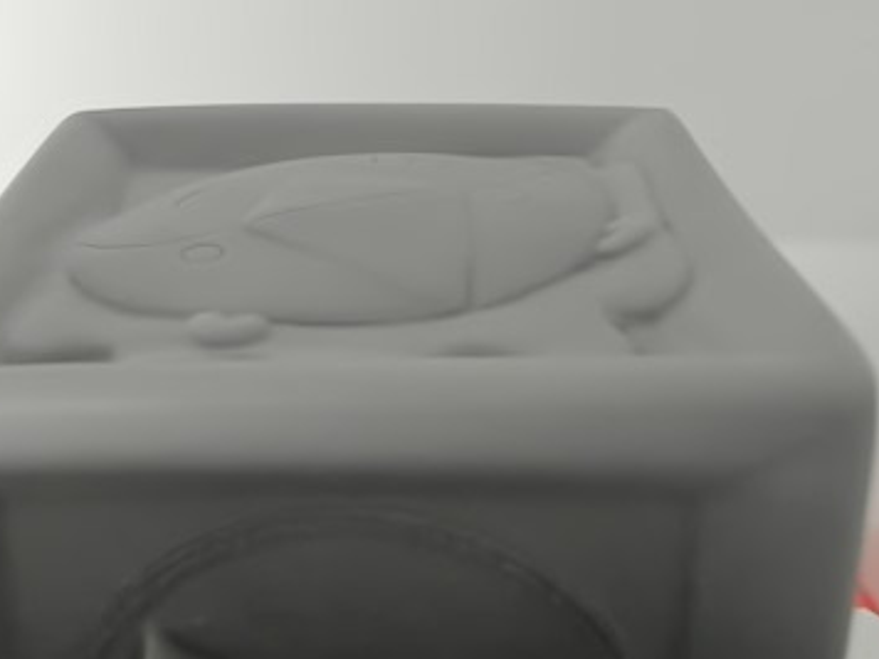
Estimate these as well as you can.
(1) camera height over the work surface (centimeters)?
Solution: About 20.8 centimetres
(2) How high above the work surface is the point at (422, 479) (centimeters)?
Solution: About 14.7 centimetres
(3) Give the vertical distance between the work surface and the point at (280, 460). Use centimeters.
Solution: About 14.7 centimetres
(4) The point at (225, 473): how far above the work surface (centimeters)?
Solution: About 14.7 centimetres
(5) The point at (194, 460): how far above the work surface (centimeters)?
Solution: About 14.7 centimetres
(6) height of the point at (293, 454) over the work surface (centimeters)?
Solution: About 14.7 centimetres
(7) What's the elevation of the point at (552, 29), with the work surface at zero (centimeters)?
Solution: About 0.0 centimetres
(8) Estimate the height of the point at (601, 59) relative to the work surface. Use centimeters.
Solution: About 0.0 centimetres
